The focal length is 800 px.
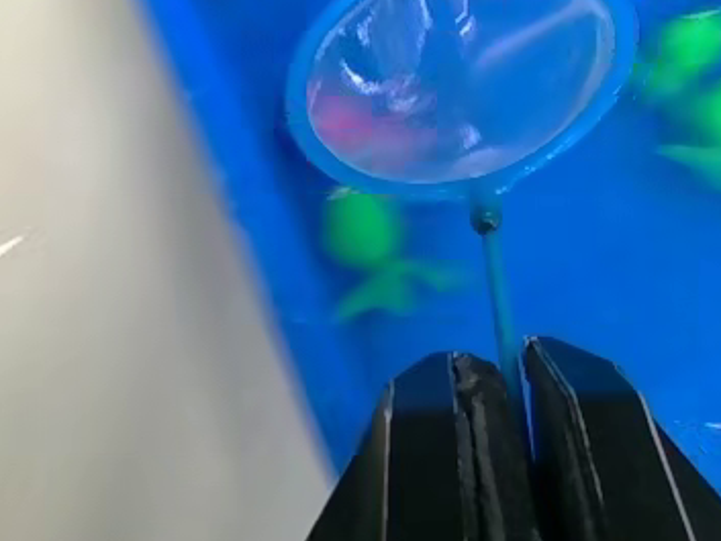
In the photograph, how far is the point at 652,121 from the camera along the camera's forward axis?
206 millimetres

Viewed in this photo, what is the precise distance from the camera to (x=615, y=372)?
77 mm

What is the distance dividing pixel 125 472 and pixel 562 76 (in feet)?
0.444

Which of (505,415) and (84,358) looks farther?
(84,358)

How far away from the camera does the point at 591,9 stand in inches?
6.43

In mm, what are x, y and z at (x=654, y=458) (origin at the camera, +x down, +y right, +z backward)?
(16, 25, -66)

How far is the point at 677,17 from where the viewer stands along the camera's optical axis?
0.716 feet

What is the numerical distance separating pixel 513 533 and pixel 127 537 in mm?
148

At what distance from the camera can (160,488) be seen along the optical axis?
0.634 feet

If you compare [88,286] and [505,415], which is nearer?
[505,415]

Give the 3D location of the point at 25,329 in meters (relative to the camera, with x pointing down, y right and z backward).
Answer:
(0.015, -0.085, -0.212)

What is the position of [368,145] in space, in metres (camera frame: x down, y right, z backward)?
(-0.026, 0.002, -0.167)

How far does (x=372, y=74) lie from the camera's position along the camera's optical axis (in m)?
0.179

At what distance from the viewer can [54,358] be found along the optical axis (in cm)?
20.8

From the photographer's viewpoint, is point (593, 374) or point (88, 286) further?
point (88, 286)

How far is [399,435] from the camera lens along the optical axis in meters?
0.071

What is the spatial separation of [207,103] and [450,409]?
0.125 meters

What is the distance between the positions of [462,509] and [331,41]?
5.69 inches

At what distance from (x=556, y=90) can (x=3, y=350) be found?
150 millimetres

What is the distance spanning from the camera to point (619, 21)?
0.527ft
